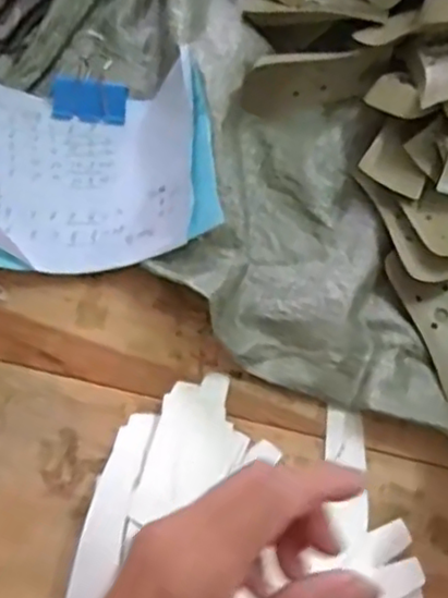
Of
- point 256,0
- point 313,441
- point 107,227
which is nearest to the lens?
point 313,441

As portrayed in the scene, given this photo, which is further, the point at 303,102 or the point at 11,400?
the point at 303,102

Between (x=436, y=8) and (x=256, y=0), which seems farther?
(x=256, y=0)

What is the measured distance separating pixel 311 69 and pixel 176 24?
0.099 meters

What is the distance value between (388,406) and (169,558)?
21.3 centimetres

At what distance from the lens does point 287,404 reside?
1.434 feet

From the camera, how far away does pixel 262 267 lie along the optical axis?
1.553 ft

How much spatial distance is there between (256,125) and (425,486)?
27.6 cm

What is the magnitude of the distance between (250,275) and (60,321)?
5.06 inches

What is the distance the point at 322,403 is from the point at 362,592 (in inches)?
7.82

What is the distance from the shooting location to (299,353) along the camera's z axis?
1.442 ft

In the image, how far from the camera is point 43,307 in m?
0.462

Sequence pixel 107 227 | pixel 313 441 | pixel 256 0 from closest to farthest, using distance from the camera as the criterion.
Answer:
1. pixel 313 441
2. pixel 107 227
3. pixel 256 0

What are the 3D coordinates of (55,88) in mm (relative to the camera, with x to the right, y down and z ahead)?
(-119, -148, 503)

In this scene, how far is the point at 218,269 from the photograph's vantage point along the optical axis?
0.431 metres

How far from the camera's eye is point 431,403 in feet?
1.396

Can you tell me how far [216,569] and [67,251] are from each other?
28.1cm

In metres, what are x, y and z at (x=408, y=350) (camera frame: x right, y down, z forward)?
(0.119, 0.033, 0.438)

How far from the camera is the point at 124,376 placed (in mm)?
451

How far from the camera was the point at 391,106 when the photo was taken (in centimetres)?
45.6

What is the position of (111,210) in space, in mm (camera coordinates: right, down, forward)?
(-75, -59, 475)

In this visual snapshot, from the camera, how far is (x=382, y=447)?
16.84 inches

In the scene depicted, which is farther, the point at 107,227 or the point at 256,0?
the point at 256,0
